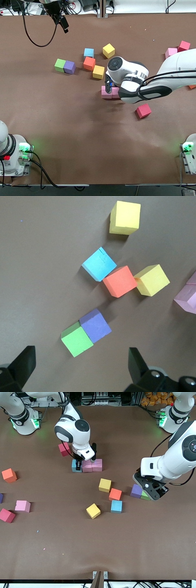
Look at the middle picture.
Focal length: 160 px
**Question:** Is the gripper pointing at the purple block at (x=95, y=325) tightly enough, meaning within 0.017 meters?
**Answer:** no

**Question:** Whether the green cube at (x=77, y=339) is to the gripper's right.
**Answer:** no

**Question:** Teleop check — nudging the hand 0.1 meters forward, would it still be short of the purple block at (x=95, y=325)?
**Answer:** yes

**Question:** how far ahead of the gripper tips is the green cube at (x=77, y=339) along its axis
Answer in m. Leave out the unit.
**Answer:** 0.228

